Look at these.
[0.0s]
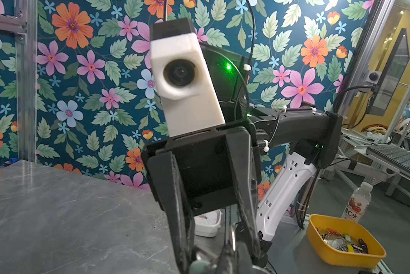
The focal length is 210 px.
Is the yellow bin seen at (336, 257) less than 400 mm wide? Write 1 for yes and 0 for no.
1
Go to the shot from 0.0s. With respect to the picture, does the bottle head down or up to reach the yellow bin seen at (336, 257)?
down
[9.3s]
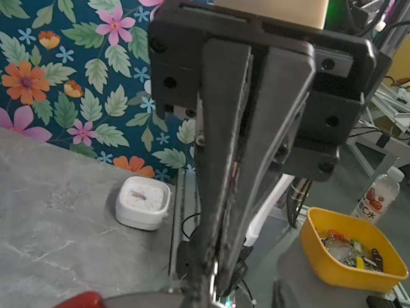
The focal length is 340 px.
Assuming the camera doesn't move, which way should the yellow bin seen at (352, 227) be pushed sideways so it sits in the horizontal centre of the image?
left
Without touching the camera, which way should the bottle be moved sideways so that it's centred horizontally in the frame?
left
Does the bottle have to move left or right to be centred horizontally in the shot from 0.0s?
left
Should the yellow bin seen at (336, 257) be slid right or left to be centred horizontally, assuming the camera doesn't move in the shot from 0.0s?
left
